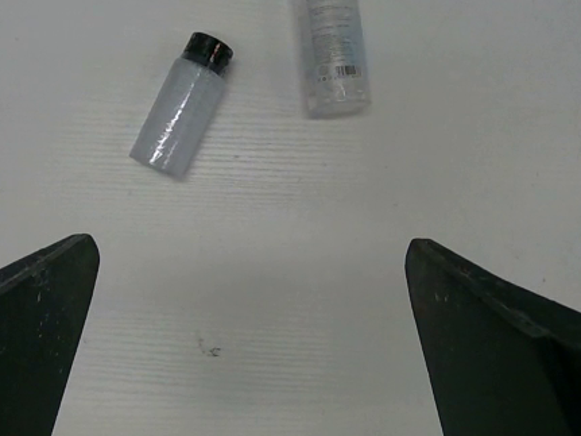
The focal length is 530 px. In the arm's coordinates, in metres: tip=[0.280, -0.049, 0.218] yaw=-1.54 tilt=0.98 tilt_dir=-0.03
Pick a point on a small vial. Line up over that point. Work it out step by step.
Small vial: pixel (190, 93)
Where the gripper would land: (235, 240)
Offset right in the picture ≈ -0.029 m
Offset up in the picture ≈ 0.090 m
Picture right, in the arm's axes = (cos(yaw), sin(yaw)) = (cos(-1.54), sin(-1.54)) = (0.031, -1.000)
Picture up, in the arm's axes = (-sin(yaw), cos(yaw)) = (1.000, 0.031)
Move = offset right × picture right + offset up × picture up = -0.029 × (0.031, -1.000) + 0.090 × (1.000, 0.031) = (0.089, 0.032) m
New position = tip + move = (0.280, -0.049) + (0.089, 0.032) = (0.369, -0.017) m
Length of the move = √(0.089² + 0.032²) = 0.095 m
Already lined up (within 0.02 m)? 0.095 ≥ 0.02, so no
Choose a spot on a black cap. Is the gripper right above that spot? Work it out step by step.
Black cap: pixel (205, 50)
Where the gripper would land: (235, 240)
Offset right in the picture ≈ -0.020 m
Offset up in the picture ≈ 0.118 m
Picture right, in the arm's axes = (cos(yaw), sin(yaw)) = (cos(-1.54), sin(-1.54)) = (0.031, -1.000)
Picture up, in the arm's axes = (-sin(yaw), cos(yaw)) = (1.000, 0.031)
Move = offset right × picture right + offset up × picture up = -0.020 × (0.031, -1.000) + 0.118 × (1.000, 0.031) = (0.117, 0.024) m
New position = tip + move = (0.280, -0.049) + (0.117, 0.024) = (0.397, -0.025) m
Length of the move = √(0.117² + 0.024²) = 0.119 m
Lined up (within 0.02 m)? 0.119 ≥ 0.02, so no
